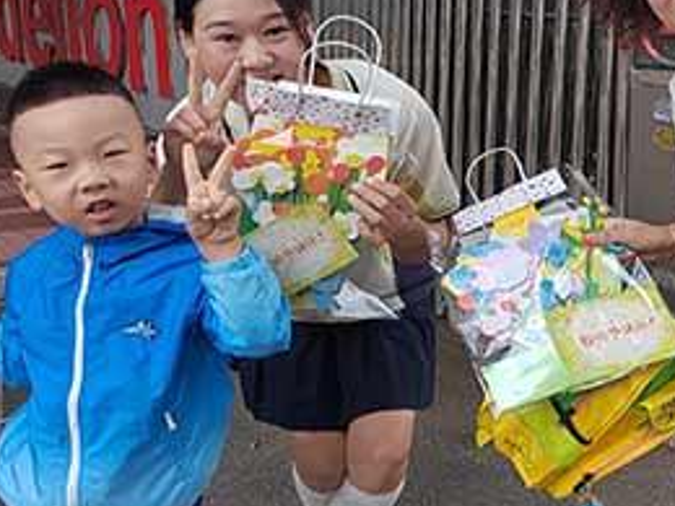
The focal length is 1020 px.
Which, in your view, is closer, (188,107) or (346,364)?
(188,107)

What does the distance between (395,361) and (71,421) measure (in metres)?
0.72

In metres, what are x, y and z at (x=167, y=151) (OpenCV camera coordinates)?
(-0.33, -0.20, 1.99)

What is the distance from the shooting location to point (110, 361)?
5.58 feet

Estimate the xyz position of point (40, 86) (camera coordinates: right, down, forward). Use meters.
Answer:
(-0.48, -0.27, 1.66)

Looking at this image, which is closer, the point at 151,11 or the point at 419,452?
the point at 419,452

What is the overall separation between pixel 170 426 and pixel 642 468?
73.6 inches

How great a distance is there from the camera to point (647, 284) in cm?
178

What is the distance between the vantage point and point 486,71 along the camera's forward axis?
13.4ft

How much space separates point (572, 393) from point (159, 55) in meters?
5.55

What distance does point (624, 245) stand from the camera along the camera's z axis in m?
1.83

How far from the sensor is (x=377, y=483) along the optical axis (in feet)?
7.30

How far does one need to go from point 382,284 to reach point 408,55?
2642 mm

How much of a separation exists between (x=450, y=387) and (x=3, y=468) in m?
2.23

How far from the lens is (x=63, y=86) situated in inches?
65.1

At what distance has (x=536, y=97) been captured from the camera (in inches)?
150

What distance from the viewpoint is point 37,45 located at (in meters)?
9.01

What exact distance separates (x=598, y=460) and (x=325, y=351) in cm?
65

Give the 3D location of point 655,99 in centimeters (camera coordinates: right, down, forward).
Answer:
(104, -50, 326)

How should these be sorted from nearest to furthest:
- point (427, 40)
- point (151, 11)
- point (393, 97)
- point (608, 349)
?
point (608, 349), point (393, 97), point (427, 40), point (151, 11)

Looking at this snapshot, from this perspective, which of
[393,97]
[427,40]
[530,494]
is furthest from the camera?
[427,40]

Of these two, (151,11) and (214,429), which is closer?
(214,429)

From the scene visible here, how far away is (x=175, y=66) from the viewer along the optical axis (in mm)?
6463
